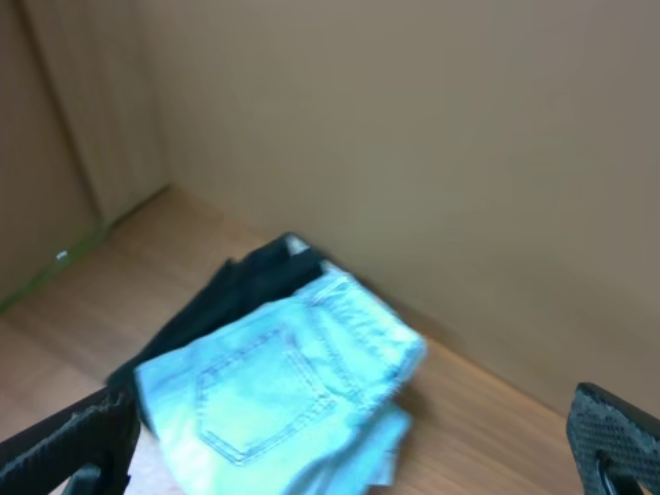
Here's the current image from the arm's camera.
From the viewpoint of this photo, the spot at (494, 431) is 523 millimeters away.
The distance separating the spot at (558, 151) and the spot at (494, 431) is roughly 356 millimeters.
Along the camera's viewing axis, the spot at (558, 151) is 322 millimeters out.
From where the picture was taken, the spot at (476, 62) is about 318 millimeters away.
